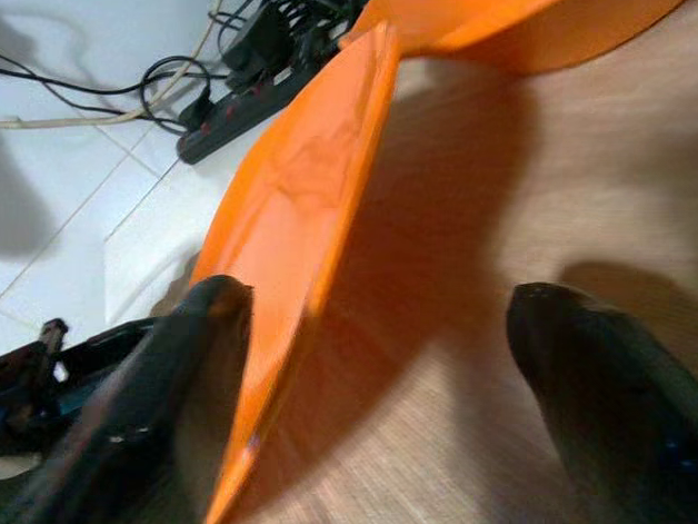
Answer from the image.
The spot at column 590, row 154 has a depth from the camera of 13.6 centimetres.
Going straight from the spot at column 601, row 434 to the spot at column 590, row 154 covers 9.7 centimetres.
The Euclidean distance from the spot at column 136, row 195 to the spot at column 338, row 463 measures 63.2 centimetres.
